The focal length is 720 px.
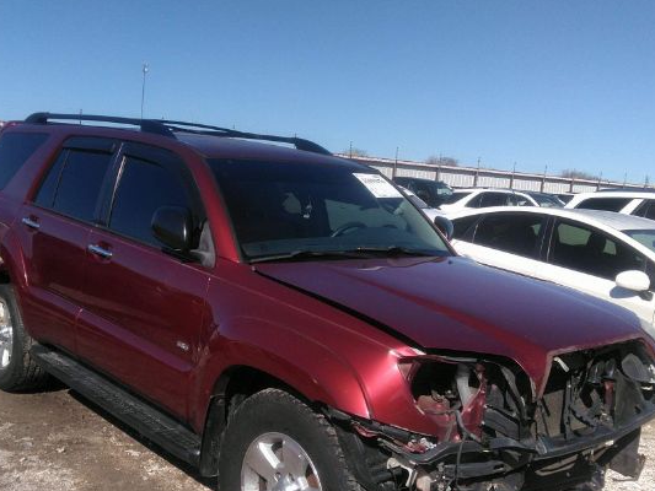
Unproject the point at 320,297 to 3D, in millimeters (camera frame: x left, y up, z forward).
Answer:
(32, -216, 2949)

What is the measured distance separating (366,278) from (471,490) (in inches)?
42.4

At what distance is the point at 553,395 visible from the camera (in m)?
3.05

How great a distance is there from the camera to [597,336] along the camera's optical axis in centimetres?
309

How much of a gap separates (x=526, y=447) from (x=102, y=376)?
249 centimetres

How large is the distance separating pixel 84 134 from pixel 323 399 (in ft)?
9.37

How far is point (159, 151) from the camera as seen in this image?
3971 millimetres

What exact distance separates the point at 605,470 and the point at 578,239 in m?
3.78

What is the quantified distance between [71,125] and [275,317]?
2.70 metres

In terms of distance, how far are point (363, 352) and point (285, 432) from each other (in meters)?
0.49

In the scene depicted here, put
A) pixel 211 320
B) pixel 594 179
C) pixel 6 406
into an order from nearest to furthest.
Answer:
pixel 211 320
pixel 6 406
pixel 594 179

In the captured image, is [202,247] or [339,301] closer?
[339,301]

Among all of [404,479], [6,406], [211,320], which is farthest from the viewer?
[6,406]

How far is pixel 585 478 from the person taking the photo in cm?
322

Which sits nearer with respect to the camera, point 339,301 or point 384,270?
point 339,301

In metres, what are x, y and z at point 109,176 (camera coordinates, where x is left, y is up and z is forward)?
(1.28, 0.41, 4.18)

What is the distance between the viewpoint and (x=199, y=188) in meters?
3.64

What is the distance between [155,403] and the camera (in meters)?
3.63

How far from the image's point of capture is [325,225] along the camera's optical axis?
389 centimetres

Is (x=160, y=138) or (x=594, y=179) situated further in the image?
(x=594, y=179)

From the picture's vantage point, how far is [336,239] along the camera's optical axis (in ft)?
12.5

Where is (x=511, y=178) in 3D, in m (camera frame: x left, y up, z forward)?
(-9.39, 3.39, 37.48)

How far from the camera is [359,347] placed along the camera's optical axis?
2.66 metres
